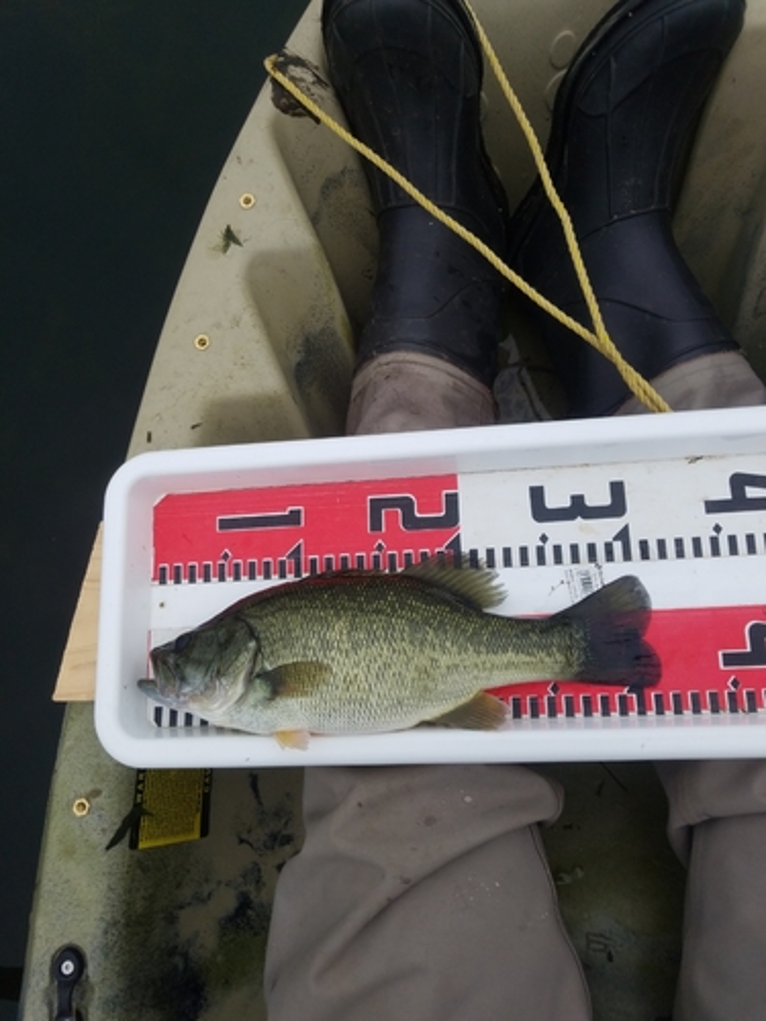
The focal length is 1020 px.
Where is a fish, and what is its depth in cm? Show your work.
Pixel: (393, 652)
Opposite edges: (139, 681), (646, 627)
Span in pixels = √((646 - 139)² + (681 - 627)²) = 510 px
Real span ≈ 30.6 cm
Distance from the camera = focal length × real span / span in pixels = 1020 × 30.6 / 510 = 61.2 cm
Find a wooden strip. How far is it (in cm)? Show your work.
Pixel: (82, 638)
Opposite edges: (72, 701), (101, 525)
Span in pixels = √((101 - 72)² + (701 - 525)²) = 178 px
Real span ≈ 12.3 cm
Distance from the camera = focal length × real span / span in pixels = 1020 × 12.3 / 178 = 70.5 cm
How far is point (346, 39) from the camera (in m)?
0.789
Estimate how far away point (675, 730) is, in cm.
59.8
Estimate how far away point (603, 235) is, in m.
0.824
